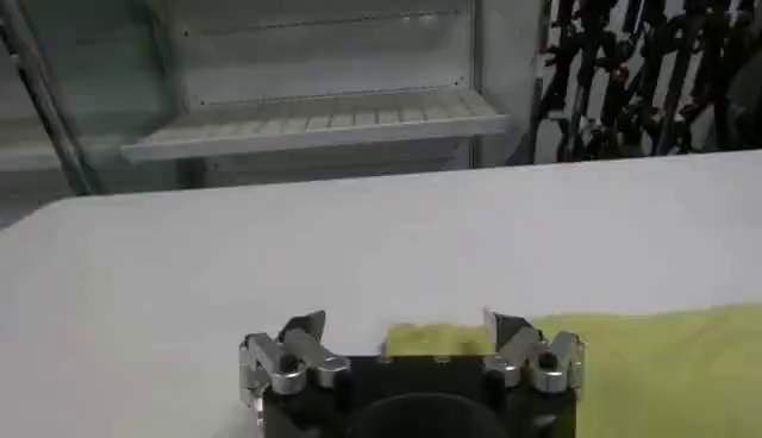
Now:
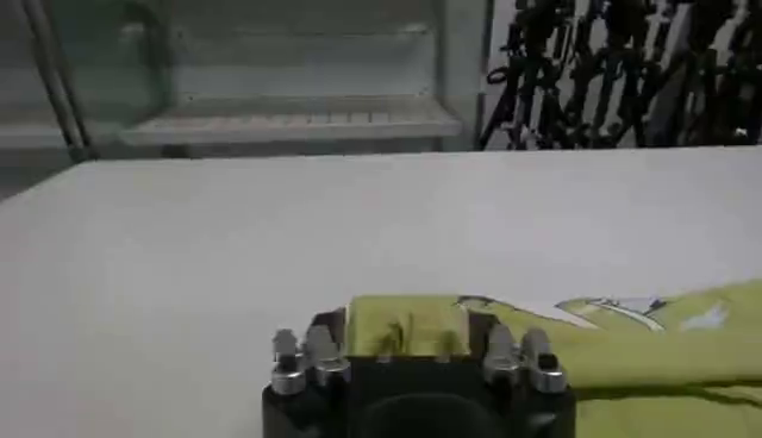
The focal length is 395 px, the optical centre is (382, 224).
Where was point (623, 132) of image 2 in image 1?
[697, 114]
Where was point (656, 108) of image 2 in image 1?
[741, 84]
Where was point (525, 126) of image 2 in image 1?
[583, 116]
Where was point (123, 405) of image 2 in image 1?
out of view
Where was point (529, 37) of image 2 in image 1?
[586, 8]
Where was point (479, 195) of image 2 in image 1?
[579, 238]
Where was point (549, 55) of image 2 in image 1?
[614, 29]
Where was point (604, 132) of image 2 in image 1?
[677, 117]
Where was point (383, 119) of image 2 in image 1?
[416, 117]
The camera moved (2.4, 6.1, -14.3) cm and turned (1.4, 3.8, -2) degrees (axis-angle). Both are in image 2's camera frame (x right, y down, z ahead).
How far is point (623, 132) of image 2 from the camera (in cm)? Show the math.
In image 1: (697, 114)
Lens distortion: small
With the camera's turn undone = (697, 114) rotated by (-1.4, -3.8, 2) degrees = (658, 139)
Disparity in x = 658 - 623 = 35 px
Pixels from centre = 658 - 382 = 276 px
Depth = (focal length * move right - pixels from centre * move ahead) / disparity = (395 * 2.4 - 276 * (-14.3)) / 35 = (948 - (-3946.8)) / 35 = 4894.8 / 35 = 139.9 cm
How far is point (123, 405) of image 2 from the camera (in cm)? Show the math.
In image 1: out of view, so can't triangulate
Estimated depth: about 22.2 cm
